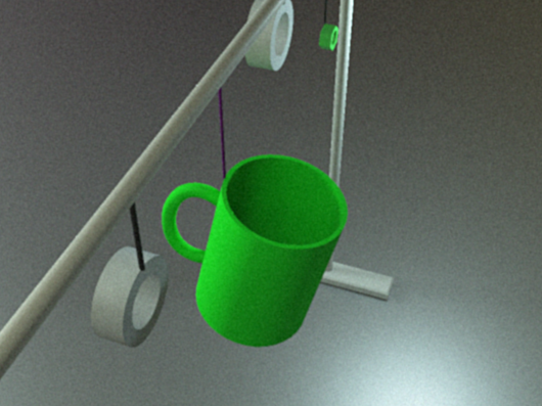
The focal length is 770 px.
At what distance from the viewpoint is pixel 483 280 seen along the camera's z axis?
3.132ft

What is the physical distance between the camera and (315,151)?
114.6 cm

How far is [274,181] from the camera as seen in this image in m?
0.540

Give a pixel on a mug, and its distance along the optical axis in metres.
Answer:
(252, 267), 0.487 metres

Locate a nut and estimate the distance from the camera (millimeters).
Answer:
(328,37), 648 millimeters

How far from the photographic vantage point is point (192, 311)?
917mm

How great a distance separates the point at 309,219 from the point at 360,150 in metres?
0.613

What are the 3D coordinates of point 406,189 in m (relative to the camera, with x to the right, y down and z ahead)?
(0.190, -0.019, 1.082)

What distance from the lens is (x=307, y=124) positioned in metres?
1.197

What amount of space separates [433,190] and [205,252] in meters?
0.596

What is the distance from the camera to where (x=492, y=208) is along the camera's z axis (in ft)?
3.456

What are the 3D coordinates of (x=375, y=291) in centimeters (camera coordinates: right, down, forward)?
(12.6, 10.7, 92.7)

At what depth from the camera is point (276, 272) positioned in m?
0.485

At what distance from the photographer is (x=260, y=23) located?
482mm
